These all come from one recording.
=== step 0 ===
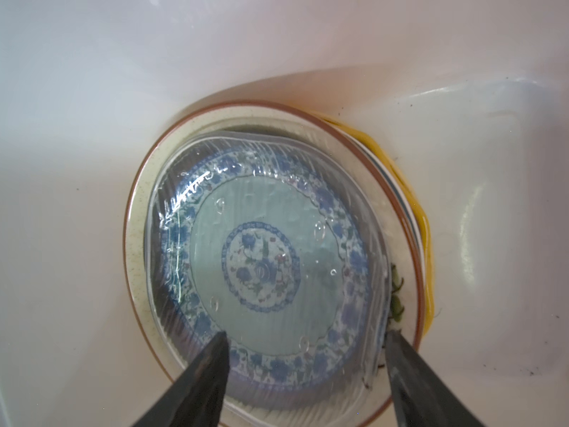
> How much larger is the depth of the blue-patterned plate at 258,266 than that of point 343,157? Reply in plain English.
0.05m, approximately.
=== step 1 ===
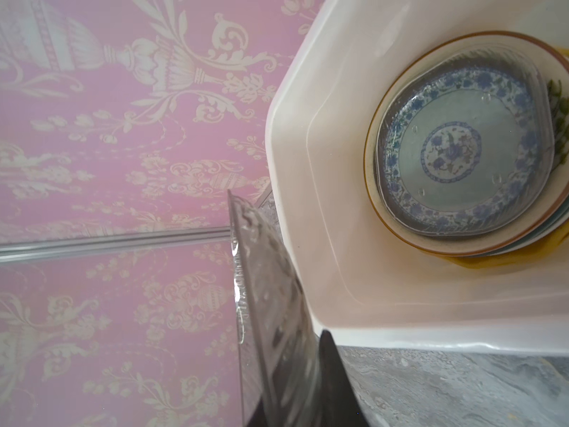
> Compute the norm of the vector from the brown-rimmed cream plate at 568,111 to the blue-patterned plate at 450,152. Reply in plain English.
0.08m
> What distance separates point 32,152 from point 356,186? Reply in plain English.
Approximately 0.52m.
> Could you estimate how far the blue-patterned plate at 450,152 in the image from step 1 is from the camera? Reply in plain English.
I'd estimate 0.22m.
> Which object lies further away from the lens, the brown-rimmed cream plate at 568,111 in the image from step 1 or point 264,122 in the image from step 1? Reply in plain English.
The more distant is point 264,122 in the image from step 1.
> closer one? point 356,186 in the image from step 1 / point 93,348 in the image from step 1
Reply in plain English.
Should be point 356,186 in the image from step 1.
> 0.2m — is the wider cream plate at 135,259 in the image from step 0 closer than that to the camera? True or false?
True.
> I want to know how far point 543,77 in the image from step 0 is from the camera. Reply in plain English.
Roughly 0.12m.
